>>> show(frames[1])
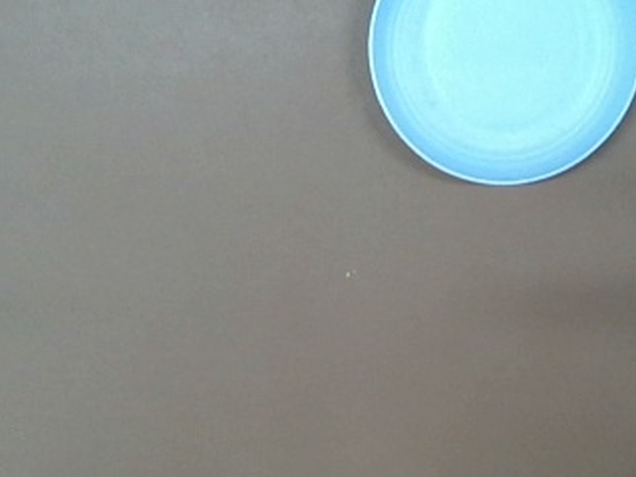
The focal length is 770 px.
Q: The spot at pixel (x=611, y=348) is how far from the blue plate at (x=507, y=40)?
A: Around 26.0 cm, point to point.
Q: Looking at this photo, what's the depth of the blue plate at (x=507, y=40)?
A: Somewhere near 56.3 cm.
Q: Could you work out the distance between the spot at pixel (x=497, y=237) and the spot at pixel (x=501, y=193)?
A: roughly 3.5 cm
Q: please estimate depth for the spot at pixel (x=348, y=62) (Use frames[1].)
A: Roughly 59.5 cm.
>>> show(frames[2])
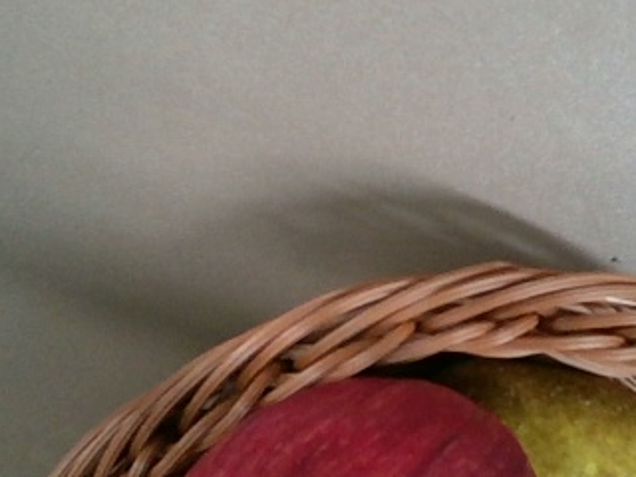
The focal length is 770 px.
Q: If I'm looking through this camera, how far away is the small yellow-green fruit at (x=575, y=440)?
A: About 16.5 cm from the camera.
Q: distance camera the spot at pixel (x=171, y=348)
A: 22.6 cm or so.
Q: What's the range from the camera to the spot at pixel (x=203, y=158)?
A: Depth: 21.1 cm.
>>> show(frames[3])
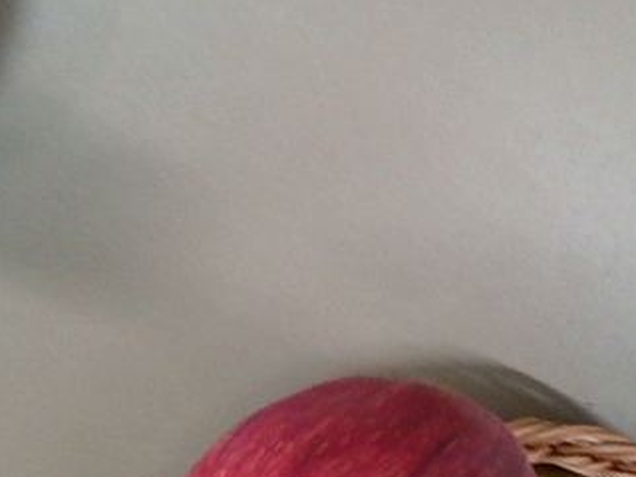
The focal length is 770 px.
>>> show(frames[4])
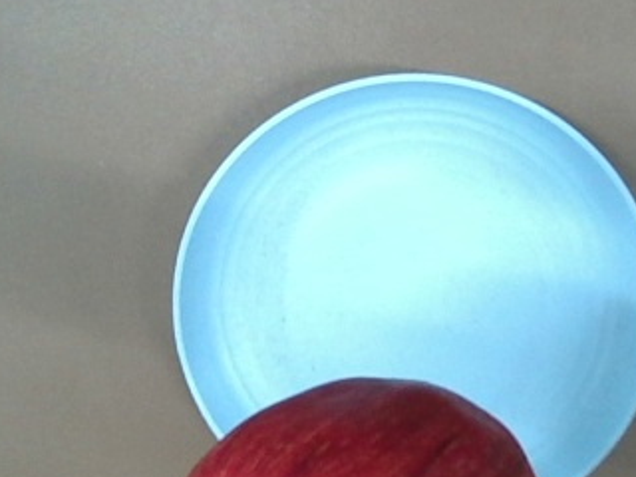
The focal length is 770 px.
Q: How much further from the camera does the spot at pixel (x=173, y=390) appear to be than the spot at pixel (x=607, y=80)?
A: My estimate is 6.0 cm.
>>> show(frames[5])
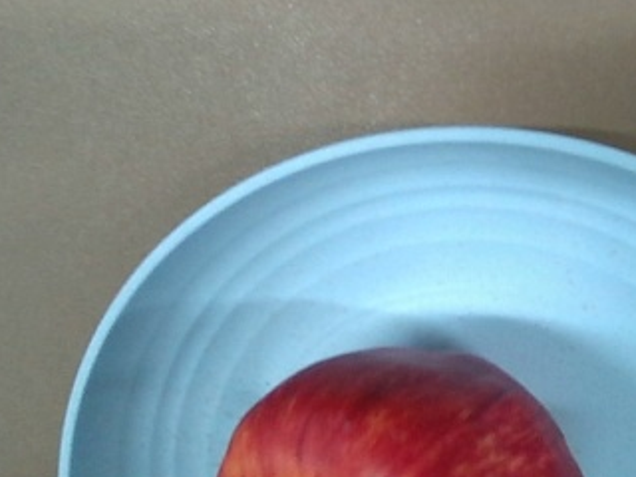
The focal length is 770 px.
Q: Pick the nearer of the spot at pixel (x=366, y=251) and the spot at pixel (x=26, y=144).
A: I'd say the spot at pixel (x=366, y=251).
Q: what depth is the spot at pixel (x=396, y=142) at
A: Its depth is about 15.3 cm.
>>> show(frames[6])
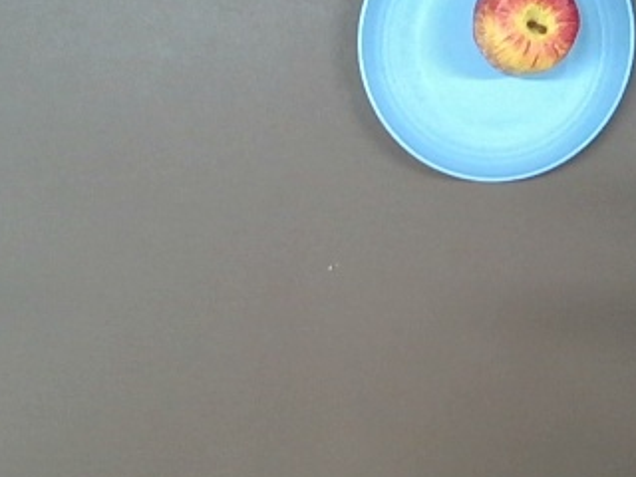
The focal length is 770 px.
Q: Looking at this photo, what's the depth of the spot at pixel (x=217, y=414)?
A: That's 67.1 cm.
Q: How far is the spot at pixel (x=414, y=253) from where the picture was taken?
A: I'd estimate 61.4 cm.
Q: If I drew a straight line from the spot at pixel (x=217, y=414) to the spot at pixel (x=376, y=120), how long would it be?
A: Estimated: 28.5 cm.
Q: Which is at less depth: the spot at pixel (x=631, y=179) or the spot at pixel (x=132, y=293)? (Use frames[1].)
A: The nearer one is the spot at pixel (x=631, y=179).
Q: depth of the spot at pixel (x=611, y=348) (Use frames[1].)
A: It's 60.3 cm away.
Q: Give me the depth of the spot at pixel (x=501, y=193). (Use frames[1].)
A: The spot at pixel (x=501, y=193) sits about 59.4 cm away.
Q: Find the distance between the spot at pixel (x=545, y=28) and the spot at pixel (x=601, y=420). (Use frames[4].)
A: It comes to 16.4 cm.
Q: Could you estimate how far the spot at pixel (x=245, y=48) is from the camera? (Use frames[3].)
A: Its depth is about 34.6 cm.
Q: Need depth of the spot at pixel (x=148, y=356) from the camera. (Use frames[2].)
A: The depth is 22.6 cm.
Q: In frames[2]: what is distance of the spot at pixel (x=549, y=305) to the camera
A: Roughly 15.6 cm.
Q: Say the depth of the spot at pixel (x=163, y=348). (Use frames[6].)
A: Roughly 66.6 cm from the viewpoint.
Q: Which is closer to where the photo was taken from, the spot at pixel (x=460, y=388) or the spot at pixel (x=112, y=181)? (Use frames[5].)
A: the spot at pixel (x=460, y=388)
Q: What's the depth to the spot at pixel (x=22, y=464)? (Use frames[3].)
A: Maybe 38.3 cm.
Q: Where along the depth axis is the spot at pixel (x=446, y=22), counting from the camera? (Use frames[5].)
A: The camera is 17.1 cm from the spot at pixel (x=446, y=22).
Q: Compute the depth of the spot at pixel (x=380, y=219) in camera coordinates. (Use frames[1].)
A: That's 61.6 cm.
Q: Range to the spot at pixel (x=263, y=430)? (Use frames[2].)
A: Approximately 13.6 cm.
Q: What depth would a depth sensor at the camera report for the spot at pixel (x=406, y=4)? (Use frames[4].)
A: 31.0 cm.
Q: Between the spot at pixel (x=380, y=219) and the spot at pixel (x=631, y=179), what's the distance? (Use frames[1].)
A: About 19.8 cm, straight-line.
